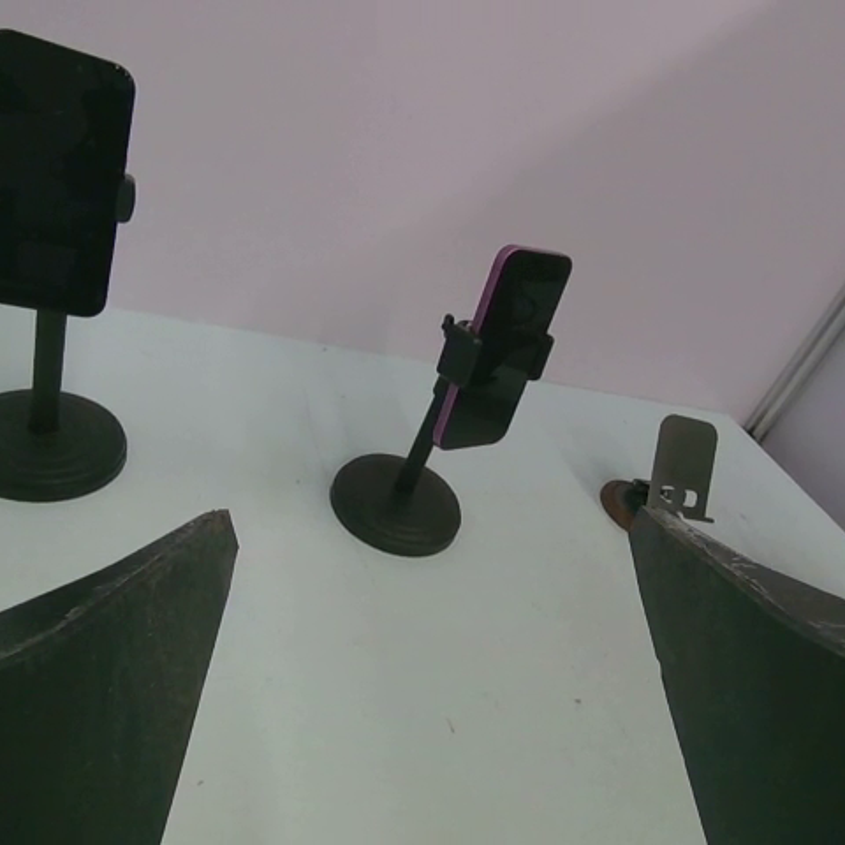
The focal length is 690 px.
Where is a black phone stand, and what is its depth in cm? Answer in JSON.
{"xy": [39, 444], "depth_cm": 47.3}
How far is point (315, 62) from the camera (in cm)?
59.6
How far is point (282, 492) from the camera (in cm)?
54.7
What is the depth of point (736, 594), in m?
0.095
